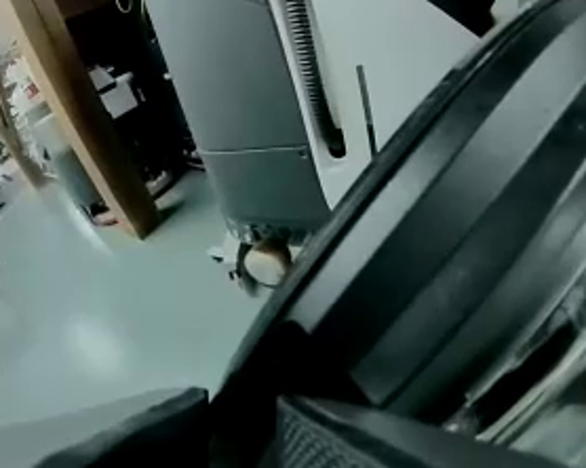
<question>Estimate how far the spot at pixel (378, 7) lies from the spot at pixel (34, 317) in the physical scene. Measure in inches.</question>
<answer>61.5 inches</answer>
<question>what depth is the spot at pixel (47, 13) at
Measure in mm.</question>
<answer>765 millimetres</answer>
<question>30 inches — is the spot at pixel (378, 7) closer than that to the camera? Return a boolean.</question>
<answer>true</answer>
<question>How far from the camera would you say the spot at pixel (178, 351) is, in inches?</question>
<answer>34.1 inches</answer>
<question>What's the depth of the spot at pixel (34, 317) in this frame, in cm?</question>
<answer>107.9 centimetres</answer>
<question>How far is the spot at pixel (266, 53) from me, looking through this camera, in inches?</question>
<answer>20.2 inches</answer>
